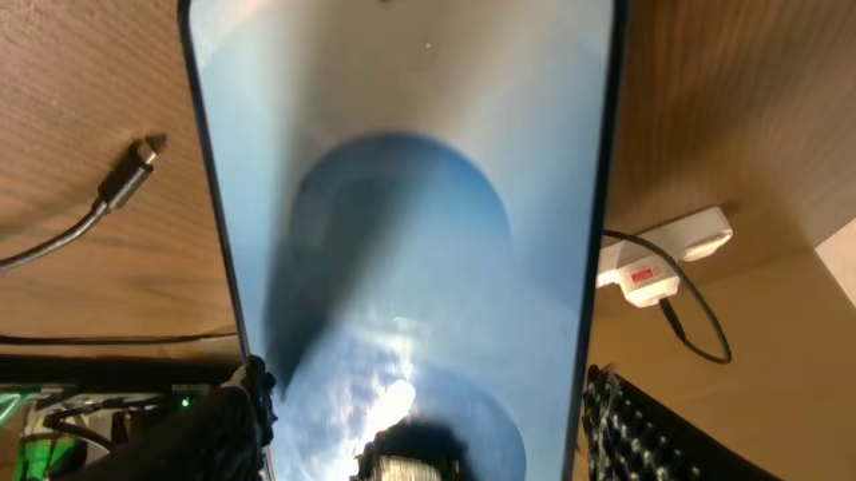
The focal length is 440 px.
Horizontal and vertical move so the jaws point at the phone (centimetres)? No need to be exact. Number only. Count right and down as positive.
0, -6
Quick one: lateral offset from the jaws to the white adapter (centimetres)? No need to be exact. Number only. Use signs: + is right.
23
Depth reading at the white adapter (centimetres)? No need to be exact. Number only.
38
